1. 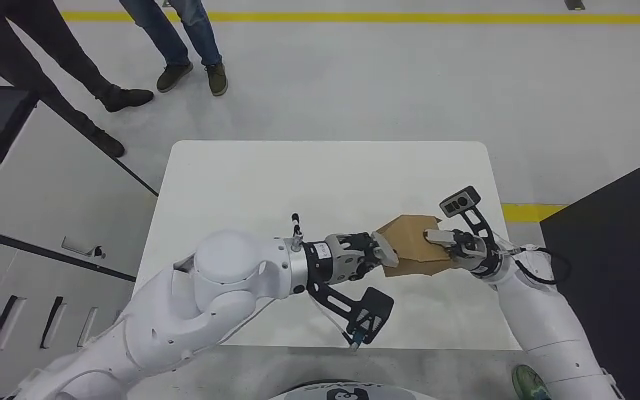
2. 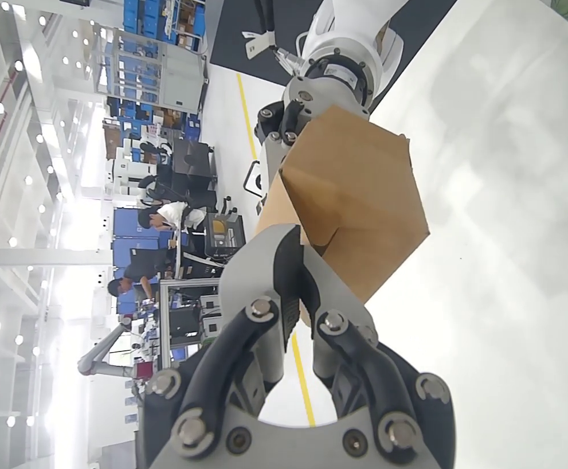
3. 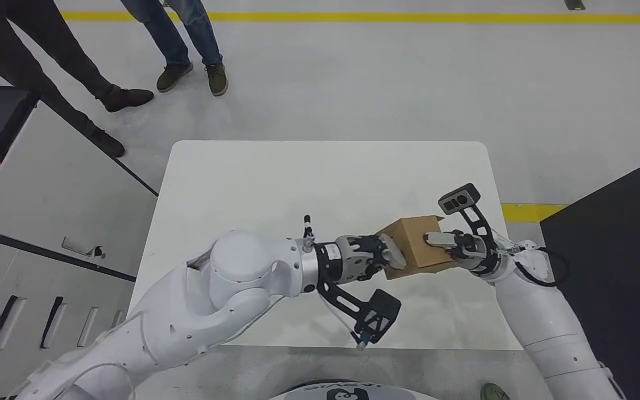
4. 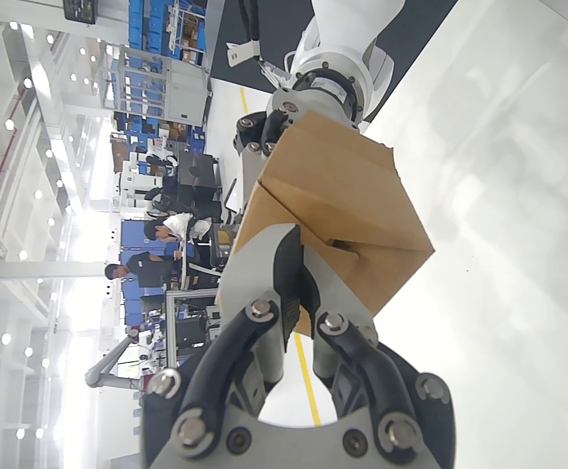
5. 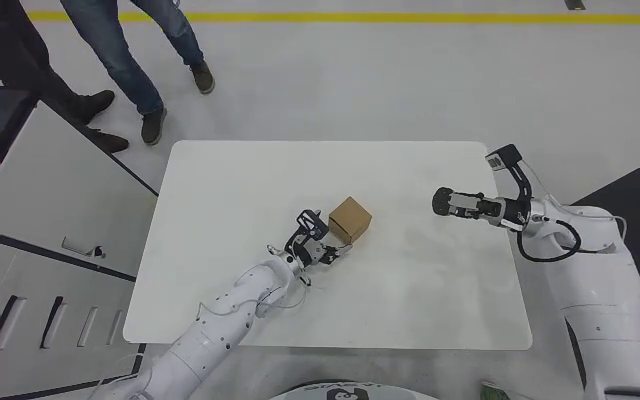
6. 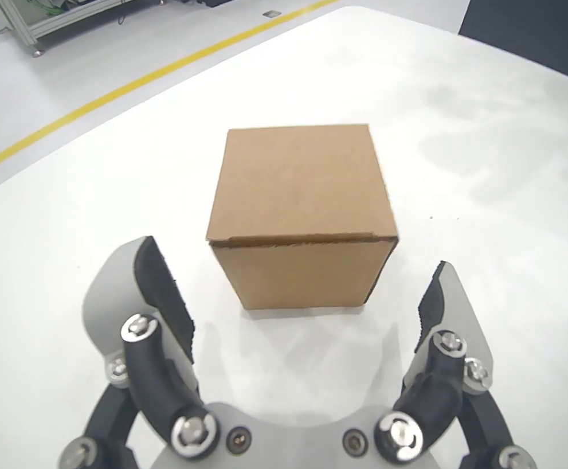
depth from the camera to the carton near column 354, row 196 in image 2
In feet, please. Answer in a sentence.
That's 0.5 ft.
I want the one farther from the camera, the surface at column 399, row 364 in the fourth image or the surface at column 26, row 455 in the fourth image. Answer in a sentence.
The surface at column 26, row 455 in the fourth image, it's more distant.
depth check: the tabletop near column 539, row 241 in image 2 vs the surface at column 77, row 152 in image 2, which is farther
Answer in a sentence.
That would be the surface at column 77, row 152 in image 2.
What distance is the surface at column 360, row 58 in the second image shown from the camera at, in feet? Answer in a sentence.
I'd say 0.8 ft.
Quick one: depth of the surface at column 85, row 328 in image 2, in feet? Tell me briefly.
Maybe 18.0 ft.
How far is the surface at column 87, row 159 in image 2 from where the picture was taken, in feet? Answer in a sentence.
That's 20.5 ft.
